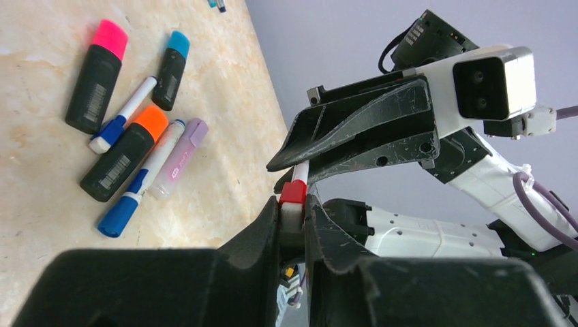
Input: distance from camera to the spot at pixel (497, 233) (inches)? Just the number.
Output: 16.6
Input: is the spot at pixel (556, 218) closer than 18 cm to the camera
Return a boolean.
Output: false
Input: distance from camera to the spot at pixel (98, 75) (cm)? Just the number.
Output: 23.6
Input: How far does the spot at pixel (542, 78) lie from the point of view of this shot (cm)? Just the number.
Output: 55.8
